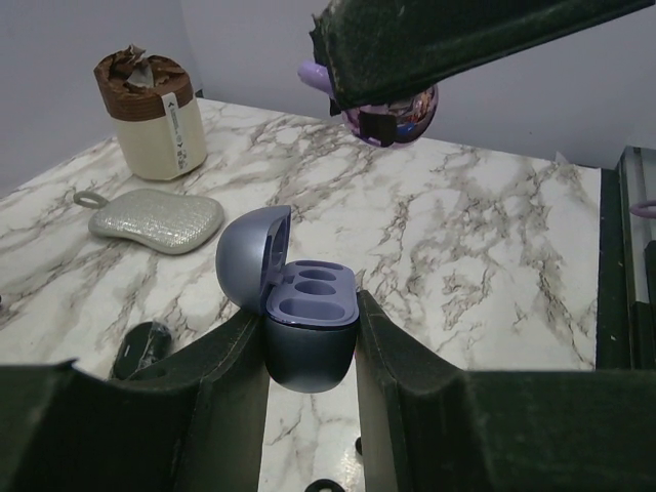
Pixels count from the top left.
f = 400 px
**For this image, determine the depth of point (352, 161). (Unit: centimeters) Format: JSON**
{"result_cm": 55.8}

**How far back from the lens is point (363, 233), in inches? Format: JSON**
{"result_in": 17.4}

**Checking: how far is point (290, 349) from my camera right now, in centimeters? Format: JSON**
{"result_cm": 10.5}

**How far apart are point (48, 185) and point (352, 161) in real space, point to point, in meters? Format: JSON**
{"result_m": 0.420}

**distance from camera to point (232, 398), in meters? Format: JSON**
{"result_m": 0.087}

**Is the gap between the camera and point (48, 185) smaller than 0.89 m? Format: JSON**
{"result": true}

